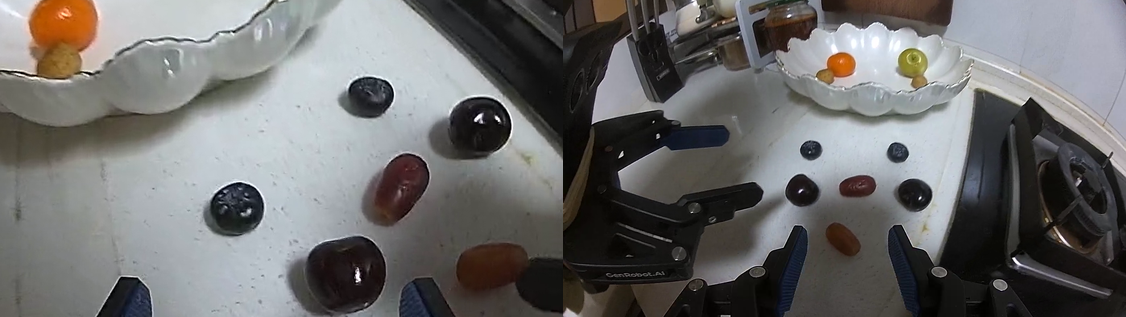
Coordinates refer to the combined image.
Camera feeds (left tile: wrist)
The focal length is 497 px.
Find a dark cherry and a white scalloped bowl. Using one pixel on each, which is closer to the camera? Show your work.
Dark cherry: pixel (347, 273), depth ≈ 16.3 cm
White scalloped bowl: pixel (151, 87), depth ≈ 19.7 cm
Comparison: 16.3 < 19.7
Answer: dark cherry
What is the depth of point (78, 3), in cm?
27.9
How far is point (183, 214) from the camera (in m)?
0.212
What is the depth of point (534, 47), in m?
0.261
